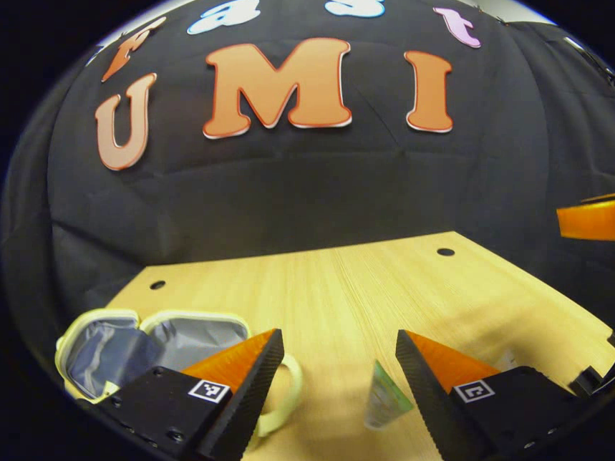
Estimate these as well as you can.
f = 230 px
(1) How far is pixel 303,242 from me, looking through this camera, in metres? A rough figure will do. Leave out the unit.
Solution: 0.69
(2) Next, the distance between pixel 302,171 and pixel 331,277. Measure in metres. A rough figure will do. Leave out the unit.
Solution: 0.32
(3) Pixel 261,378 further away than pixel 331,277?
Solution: no
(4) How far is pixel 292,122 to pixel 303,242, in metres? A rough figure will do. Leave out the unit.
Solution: 0.39
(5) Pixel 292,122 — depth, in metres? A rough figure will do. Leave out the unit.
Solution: 0.51
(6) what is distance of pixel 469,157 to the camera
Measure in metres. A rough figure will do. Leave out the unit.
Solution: 0.58
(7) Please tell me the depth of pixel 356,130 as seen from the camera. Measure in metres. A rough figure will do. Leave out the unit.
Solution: 0.53
